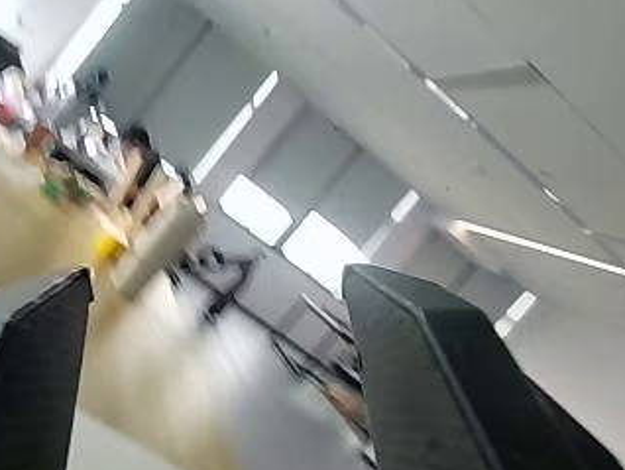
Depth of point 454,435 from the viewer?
64 mm.
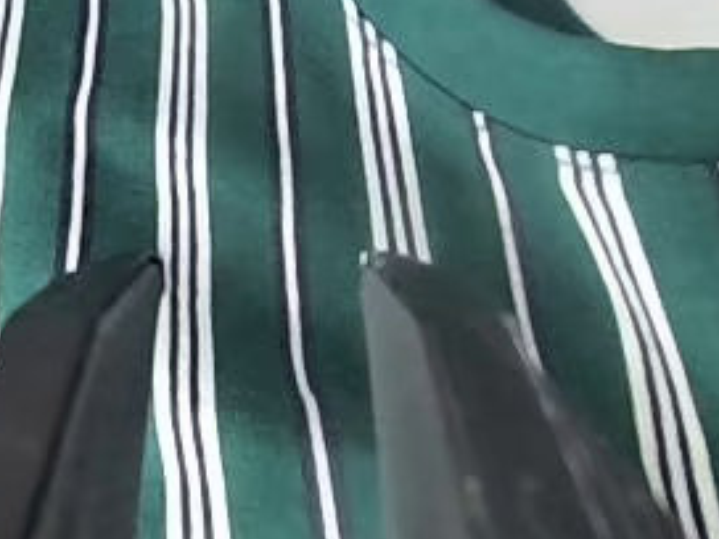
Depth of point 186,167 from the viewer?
144 mm.
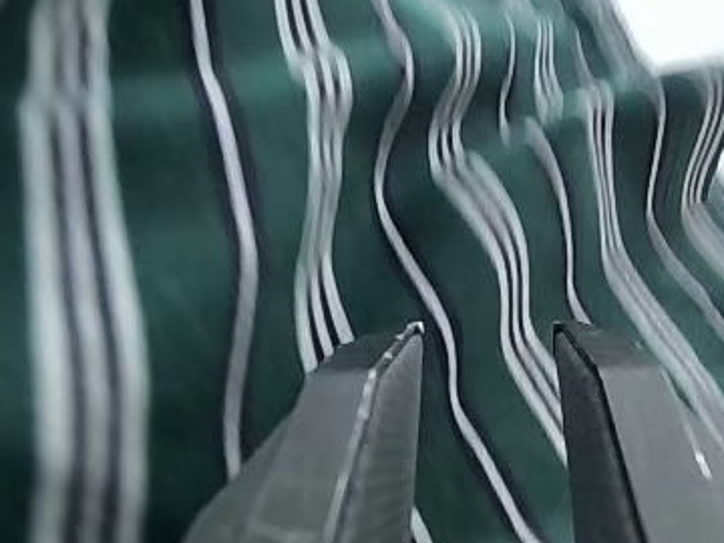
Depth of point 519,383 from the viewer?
121 mm.
